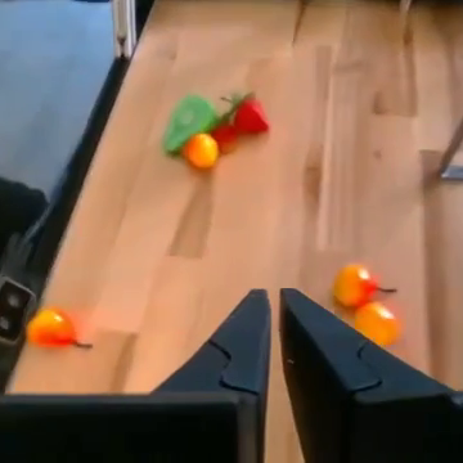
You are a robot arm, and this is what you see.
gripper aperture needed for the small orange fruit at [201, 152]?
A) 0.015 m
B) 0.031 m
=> B) 0.031 m
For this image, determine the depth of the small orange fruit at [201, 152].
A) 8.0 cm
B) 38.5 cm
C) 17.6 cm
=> B) 38.5 cm
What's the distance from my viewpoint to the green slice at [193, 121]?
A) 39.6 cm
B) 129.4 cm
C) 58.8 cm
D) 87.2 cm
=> A) 39.6 cm
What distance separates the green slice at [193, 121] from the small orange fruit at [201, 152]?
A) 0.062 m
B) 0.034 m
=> B) 0.034 m
